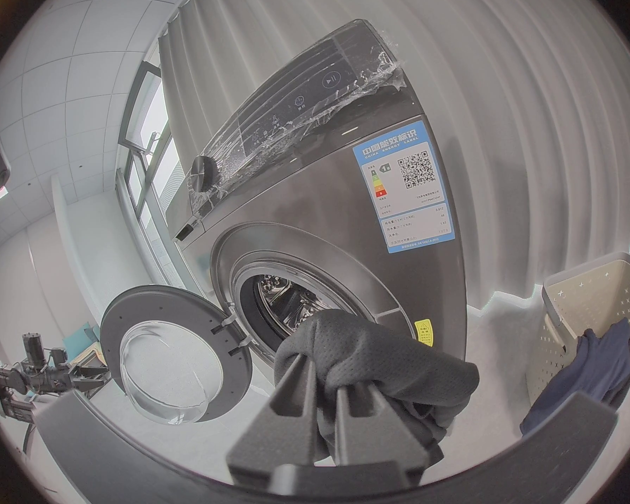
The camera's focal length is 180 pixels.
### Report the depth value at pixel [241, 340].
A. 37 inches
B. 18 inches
B. 18 inches

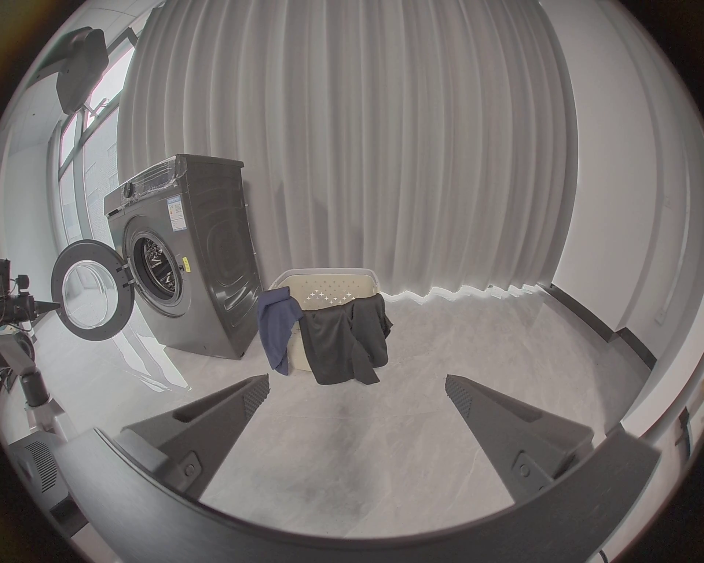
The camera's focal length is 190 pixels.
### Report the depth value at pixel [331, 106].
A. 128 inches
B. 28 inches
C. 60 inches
B. 28 inches

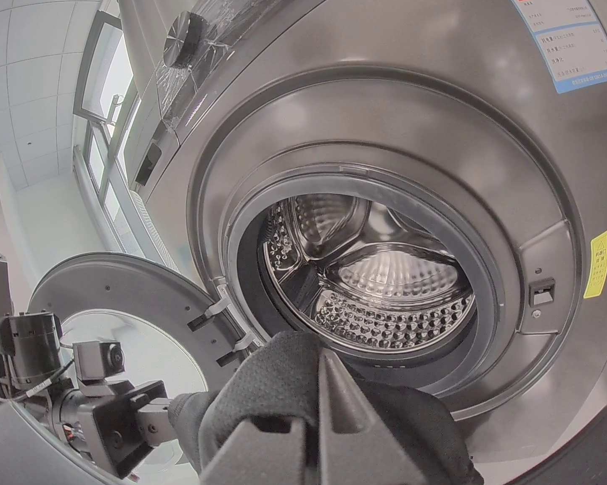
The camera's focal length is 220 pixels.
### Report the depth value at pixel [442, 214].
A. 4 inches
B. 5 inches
B. 5 inches

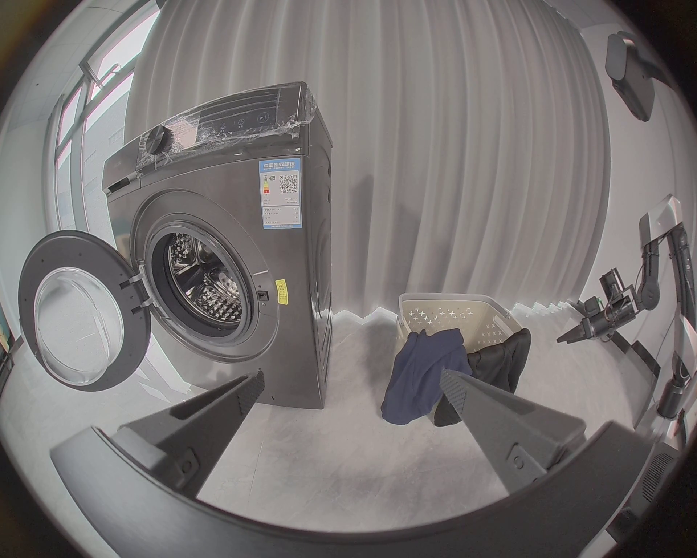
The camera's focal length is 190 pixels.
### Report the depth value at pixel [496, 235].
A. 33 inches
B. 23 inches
A. 33 inches

